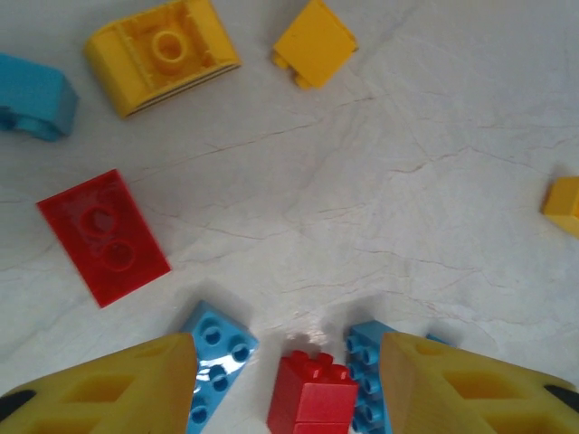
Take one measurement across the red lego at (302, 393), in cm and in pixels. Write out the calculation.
Physical size: about 4.3 cm
Edge pixels: (273, 390), (355, 399)
Size in pixels = sqrt((355 - 273)^2 + (399 - 390)^2) = 82 px
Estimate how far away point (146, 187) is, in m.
0.17
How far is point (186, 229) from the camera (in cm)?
17.5
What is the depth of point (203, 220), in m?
0.18
